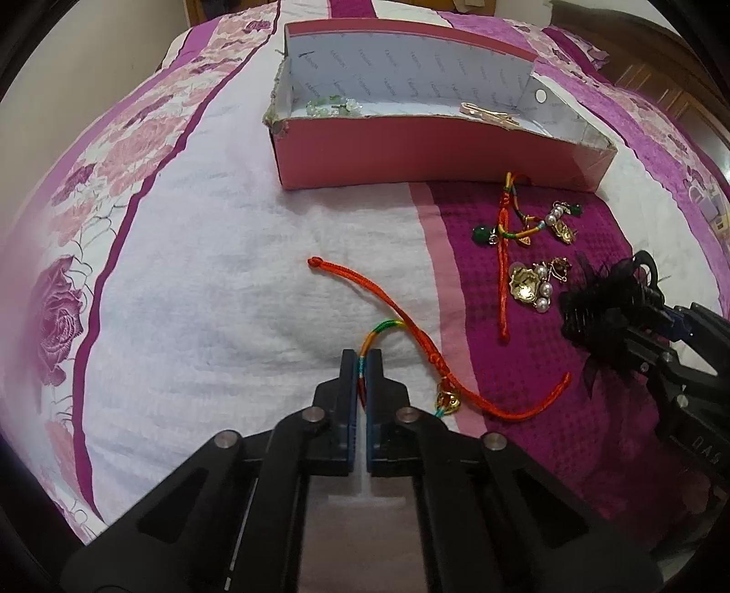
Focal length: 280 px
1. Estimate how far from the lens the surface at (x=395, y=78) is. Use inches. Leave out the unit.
8.7
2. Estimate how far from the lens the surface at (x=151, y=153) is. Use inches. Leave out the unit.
7.6
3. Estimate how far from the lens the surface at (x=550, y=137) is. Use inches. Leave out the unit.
4.8
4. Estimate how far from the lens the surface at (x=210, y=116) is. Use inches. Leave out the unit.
8.6
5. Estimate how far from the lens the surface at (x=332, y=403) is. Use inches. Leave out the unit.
3.2
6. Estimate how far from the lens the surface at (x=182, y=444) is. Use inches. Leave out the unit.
3.3
